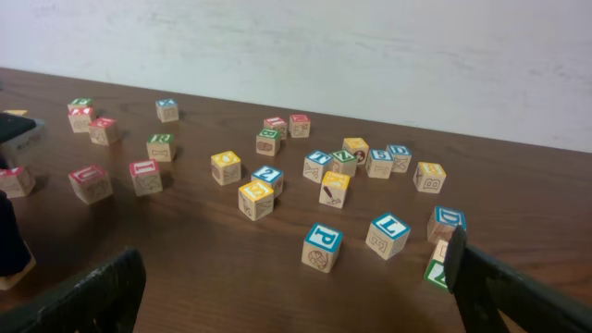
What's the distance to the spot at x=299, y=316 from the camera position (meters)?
0.25
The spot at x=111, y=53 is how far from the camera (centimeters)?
63
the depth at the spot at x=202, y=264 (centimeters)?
29
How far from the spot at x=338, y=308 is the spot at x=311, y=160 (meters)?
0.20
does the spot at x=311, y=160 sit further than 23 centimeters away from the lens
yes
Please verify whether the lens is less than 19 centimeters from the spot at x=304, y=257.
no
